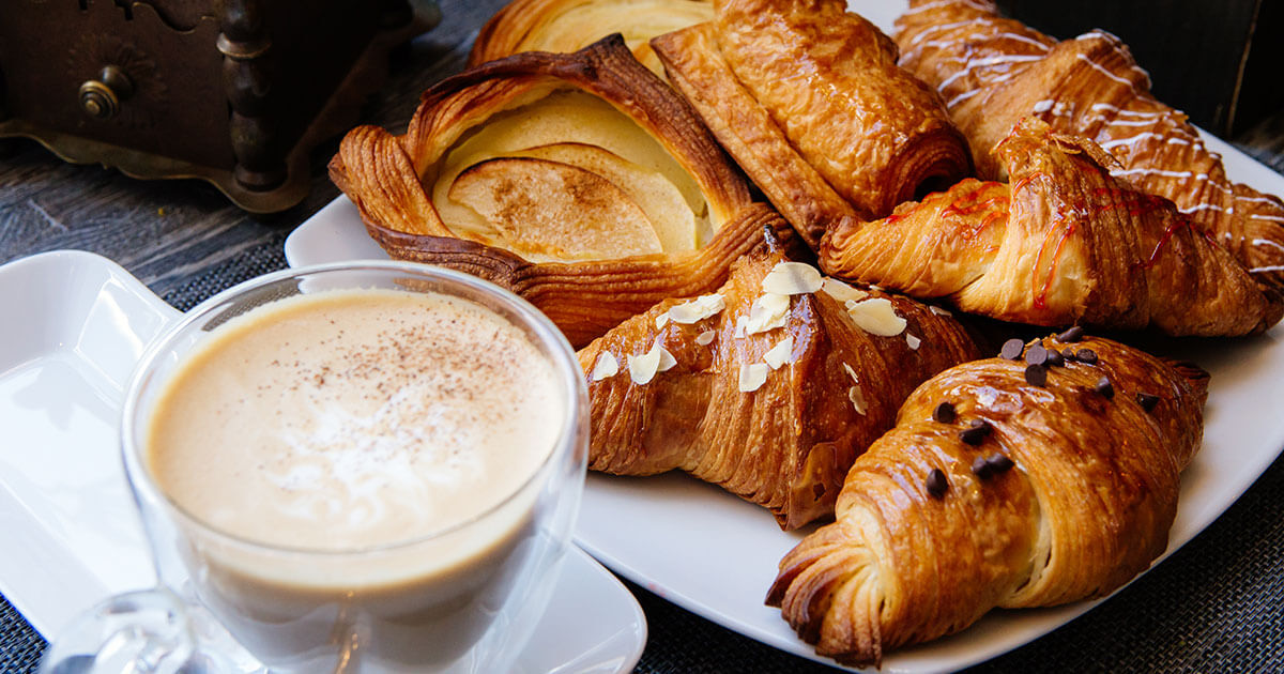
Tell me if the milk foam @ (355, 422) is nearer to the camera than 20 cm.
Nope

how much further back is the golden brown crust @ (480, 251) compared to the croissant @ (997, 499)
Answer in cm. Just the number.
8.6

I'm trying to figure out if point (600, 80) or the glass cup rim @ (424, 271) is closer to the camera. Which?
glass cup rim @ (424, 271)

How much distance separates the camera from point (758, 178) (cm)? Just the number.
52.1

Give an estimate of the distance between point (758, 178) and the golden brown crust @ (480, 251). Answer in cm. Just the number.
8.8

